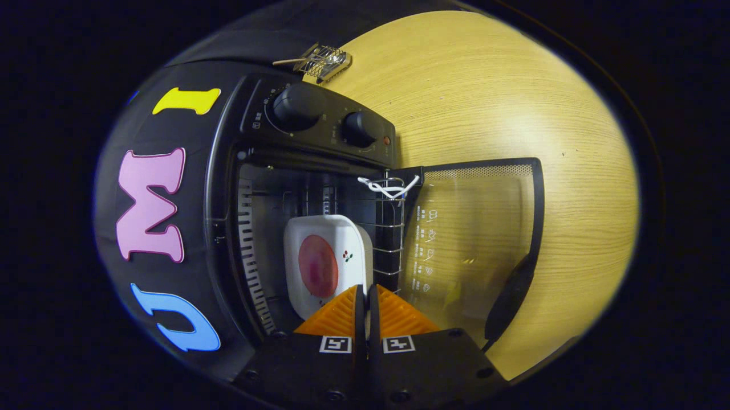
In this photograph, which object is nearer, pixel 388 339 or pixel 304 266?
pixel 388 339

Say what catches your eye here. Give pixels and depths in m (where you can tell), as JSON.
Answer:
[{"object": "black toaster oven", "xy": [319, 128], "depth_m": 0.123}, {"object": "white square plate", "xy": [348, 239]}, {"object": "wire rack", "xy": [391, 228]}, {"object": "wooden table", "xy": [490, 86]}]

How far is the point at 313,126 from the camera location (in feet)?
0.389

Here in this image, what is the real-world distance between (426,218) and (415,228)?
0.066 ft

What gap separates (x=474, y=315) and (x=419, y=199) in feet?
0.584

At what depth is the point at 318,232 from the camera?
20.3 cm

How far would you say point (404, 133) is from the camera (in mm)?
220

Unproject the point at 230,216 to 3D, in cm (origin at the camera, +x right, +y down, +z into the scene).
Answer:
(-7.9, 0.2, 8.5)

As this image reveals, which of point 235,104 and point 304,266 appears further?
point 304,266

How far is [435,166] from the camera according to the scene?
0.646 ft

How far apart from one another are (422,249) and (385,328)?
0.141 m

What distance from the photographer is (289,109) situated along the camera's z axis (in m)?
0.093

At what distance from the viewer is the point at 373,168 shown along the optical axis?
7.06 inches

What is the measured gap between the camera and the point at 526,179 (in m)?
0.131

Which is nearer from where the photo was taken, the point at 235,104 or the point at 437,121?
the point at 235,104

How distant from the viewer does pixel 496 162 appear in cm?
15.0

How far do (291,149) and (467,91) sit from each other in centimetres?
21.2

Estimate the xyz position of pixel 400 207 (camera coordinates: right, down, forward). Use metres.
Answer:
(0.029, -0.005, 0.175)
